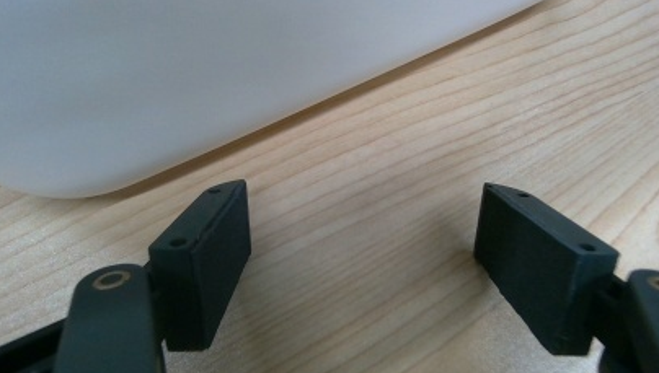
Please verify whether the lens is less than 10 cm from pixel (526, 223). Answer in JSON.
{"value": true}
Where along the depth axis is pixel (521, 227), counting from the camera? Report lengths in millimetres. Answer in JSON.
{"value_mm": 73}
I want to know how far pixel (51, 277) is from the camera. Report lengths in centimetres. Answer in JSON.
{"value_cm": 10}
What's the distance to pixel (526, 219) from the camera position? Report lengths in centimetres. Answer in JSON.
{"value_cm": 7}
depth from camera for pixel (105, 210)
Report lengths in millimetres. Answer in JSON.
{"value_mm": 112}
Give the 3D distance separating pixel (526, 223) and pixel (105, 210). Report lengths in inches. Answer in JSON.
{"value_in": 5}
